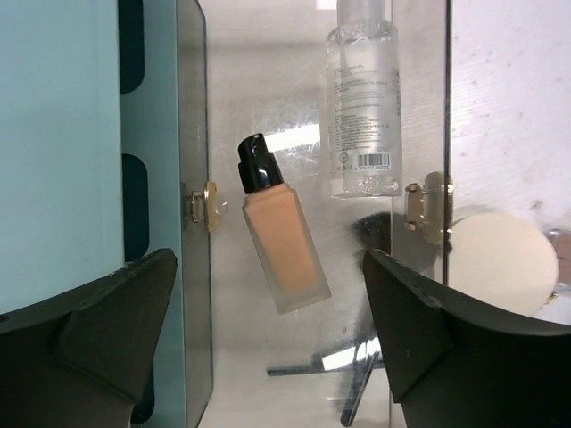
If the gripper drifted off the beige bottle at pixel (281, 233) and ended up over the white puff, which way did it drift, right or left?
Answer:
right
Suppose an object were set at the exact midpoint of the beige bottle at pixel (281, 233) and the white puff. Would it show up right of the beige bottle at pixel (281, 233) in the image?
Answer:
yes
